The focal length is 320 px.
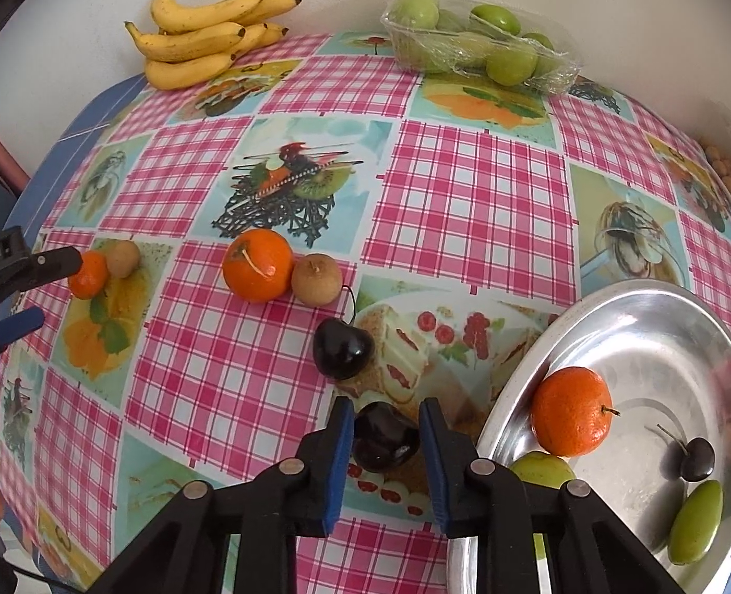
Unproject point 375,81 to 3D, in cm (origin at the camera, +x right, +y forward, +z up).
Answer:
(0.6, 24.1, 19.5)

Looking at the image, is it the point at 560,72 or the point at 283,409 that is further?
the point at 560,72

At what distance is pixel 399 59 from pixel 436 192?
0.17 meters

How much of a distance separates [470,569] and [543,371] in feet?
0.29

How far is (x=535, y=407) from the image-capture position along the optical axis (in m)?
0.12

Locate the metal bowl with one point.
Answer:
(689, 340)

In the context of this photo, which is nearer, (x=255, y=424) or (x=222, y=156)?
(x=255, y=424)

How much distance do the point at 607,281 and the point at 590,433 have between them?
105 mm

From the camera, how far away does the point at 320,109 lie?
0.23 metres

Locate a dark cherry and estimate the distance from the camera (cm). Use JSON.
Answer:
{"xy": [382, 445], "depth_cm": 11.6}

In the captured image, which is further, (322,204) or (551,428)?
(322,204)

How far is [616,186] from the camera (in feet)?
0.59

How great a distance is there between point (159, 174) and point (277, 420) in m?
0.23

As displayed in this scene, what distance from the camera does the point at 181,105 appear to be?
0.27 metres

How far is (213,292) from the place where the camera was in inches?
6.82

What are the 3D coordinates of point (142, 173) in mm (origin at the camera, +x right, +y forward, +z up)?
(-207, 229, 118)

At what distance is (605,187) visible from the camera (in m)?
0.18

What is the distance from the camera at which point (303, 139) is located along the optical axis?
0.701 ft

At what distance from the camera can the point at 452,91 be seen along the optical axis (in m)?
0.23
